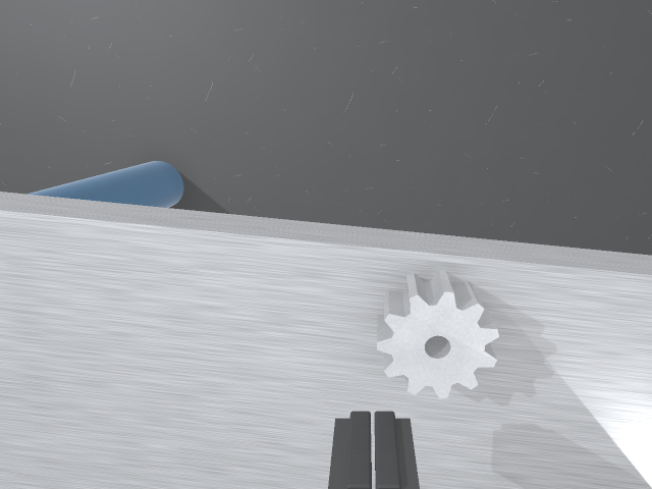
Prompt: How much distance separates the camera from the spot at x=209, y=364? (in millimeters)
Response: 184 millimeters

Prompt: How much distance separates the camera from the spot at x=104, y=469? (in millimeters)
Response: 208 millimeters

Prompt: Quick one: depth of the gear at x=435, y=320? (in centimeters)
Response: 14.5 centimeters

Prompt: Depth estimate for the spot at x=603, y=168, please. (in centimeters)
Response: 75.4 centimeters

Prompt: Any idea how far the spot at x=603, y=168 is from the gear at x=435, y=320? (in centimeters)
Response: 77.7 centimeters

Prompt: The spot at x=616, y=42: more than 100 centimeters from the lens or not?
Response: nope

